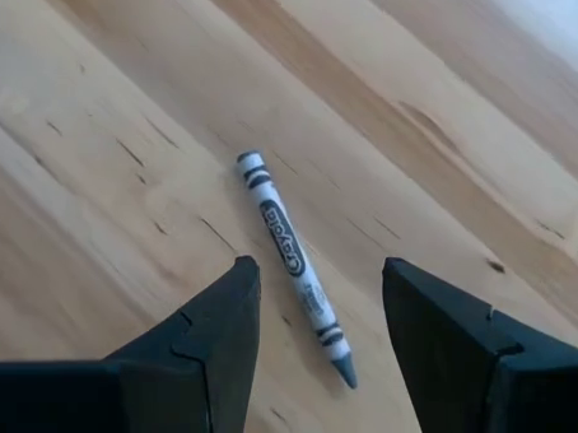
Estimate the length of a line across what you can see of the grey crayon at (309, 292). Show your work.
Real size ≈ 9.3 cm
Edge pixels: (244, 152), (355, 389)
Size in the image = sqrt((355 - 244)^2 + (389 - 152)^2) = 262 px
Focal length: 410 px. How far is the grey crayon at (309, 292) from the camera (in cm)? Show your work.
Distance from the camera = focal length * real size / size in the image = 410 * 9.3 / 262 = 14.6 cm
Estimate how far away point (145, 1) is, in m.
0.160
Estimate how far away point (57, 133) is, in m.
0.154
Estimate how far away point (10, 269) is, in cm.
14.8
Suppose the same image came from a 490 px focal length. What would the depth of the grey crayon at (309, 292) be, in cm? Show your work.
Distance from the camera = focal length * real size / size in the image = 490 * 9.3 / 262 = 17.4 cm
